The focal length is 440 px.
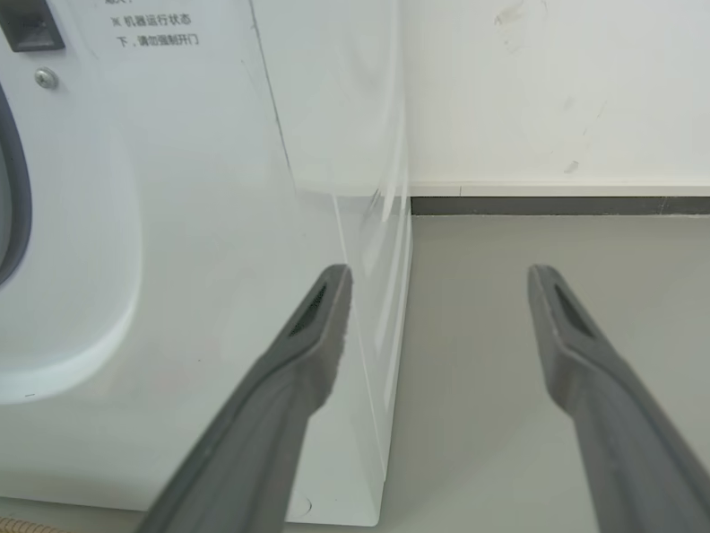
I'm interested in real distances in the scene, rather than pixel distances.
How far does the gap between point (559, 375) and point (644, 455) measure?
0.079ft

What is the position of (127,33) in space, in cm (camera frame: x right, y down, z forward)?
(-7.9, -8.2, 16.6)

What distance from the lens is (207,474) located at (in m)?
0.066

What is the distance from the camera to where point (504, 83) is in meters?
0.703

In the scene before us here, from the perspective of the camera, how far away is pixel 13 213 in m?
0.263

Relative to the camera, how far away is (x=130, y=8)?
6.30 inches

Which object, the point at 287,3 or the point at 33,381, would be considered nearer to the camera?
the point at 287,3

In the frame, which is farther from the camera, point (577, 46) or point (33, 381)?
point (577, 46)

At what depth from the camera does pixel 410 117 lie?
0.778m

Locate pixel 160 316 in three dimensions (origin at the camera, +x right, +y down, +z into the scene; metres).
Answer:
(-0.107, 0.027, 0.267)

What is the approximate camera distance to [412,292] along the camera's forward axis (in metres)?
0.737

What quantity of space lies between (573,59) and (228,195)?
0.678m

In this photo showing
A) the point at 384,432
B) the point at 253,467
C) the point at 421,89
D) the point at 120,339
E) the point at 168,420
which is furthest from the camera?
the point at 421,89

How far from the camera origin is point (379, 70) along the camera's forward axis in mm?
424

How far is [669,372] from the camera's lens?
1.761 feet

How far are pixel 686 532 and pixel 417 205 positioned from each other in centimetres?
85.7

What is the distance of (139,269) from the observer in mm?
245

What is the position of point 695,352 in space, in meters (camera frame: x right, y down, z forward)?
(0.477, 0.123, 0.552)

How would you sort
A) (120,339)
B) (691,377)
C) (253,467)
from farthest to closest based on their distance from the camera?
1. (691,377)
2. (120,339)
3. (253,467)

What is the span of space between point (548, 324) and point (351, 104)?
0.252 metres

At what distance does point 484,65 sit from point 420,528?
2.189 feet

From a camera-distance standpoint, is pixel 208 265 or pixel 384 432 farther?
pixel 384 432

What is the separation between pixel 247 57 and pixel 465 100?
2.143 ft
